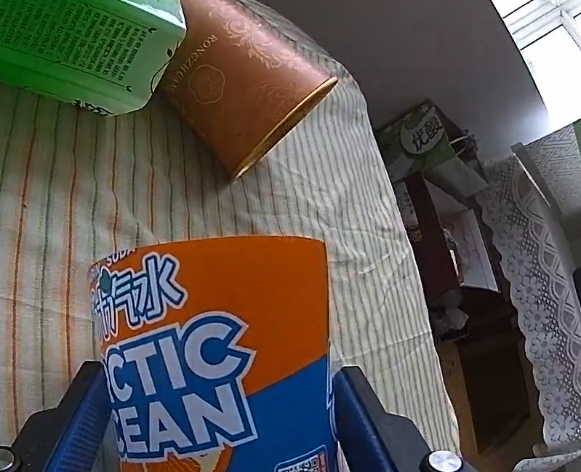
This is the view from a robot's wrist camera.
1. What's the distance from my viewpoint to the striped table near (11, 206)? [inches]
5.1 inches
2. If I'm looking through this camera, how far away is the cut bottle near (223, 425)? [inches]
3.3 inches
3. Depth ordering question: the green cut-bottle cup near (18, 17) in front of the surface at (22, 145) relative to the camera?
Yes
